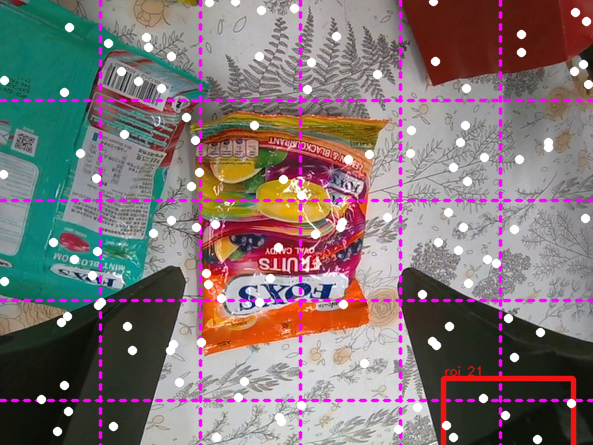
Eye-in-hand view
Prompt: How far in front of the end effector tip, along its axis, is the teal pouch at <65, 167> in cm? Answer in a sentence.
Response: In the gripper's forward direction, the gap from the tips to the teal pouch at <65, 167> measures 7.8 centimeters.

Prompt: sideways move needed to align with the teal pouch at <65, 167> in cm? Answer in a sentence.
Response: Lining my fingers up with the teal pouch at <65, 167> takes a sideways move of 13.1 centimeters to the left.

